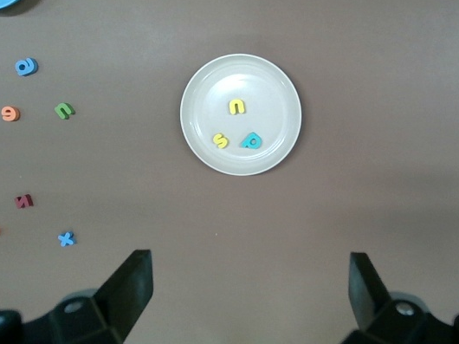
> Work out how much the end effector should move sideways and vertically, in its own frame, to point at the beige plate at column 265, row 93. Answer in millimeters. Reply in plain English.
In the end effector's frame, pointing the fingers straight at the beige plate at column 265, row 93 calls for a shift of 3 millimetres to the left and 87 millimetres up.
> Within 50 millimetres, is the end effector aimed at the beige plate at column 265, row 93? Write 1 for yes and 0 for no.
0
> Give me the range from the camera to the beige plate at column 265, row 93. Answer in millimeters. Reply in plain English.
The photo places the beige plate at column 265, row 93 at a depth of 557 millimetres.
